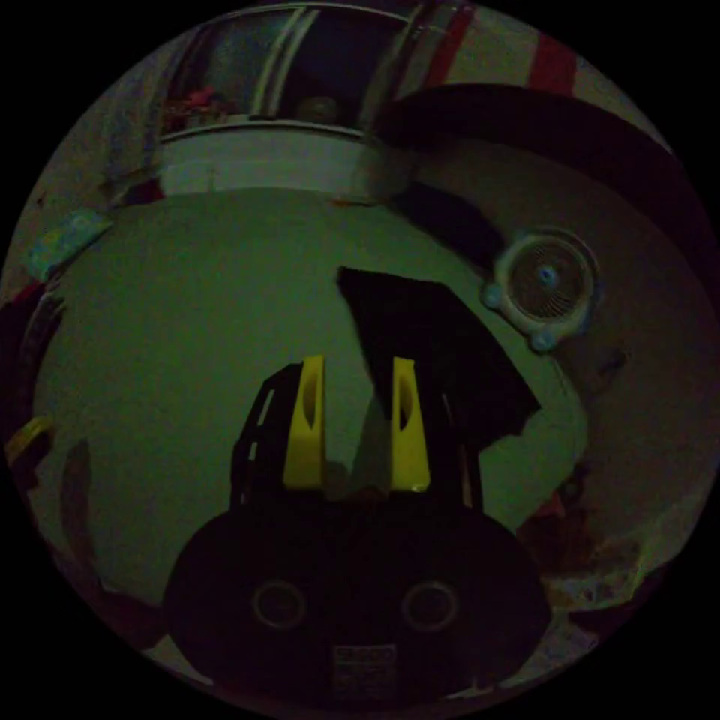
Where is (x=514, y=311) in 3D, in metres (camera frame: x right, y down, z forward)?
(0.433, -0.153, 0.493)

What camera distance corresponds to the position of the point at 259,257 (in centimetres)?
44.8

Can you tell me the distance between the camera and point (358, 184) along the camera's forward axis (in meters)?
1.226

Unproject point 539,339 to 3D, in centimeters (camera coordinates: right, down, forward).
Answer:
(47.1, -7.0, 43.8)

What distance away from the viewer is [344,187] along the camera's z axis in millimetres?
1222

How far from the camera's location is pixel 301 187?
1.125 m

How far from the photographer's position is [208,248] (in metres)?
0.438

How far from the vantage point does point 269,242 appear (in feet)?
1.657

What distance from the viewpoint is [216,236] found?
48.7 centimetres

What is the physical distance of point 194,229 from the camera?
1.642 feet

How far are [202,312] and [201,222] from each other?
0.590 m

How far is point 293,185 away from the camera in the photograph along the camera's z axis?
109.7 cm

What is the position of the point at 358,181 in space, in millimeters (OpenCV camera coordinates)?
(-21, -1362, 1206)
